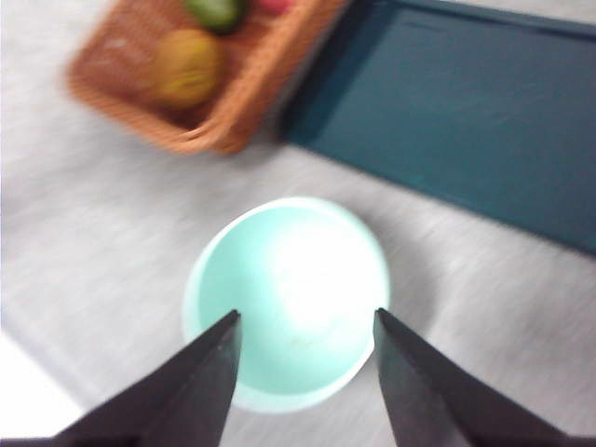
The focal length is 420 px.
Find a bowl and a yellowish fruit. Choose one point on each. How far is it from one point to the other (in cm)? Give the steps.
Bowl: pixel (288, 298), depth ≈ 29.5 cm
Yellowish fruit: pixel (188, 65), depth ≈ 35.3 cm
Difference in the image plane ≈ 20.4 cm
Depth difference = 35.3 - 29.5 = 5.8 cm
Distance = sqrt(difference in the image plane^2 + depth difference^2) = sqrt(20.4^2 + 5.8^2) = 21.2 cm
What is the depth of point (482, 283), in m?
0.26
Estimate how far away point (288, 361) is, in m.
0.27
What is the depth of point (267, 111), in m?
0.36
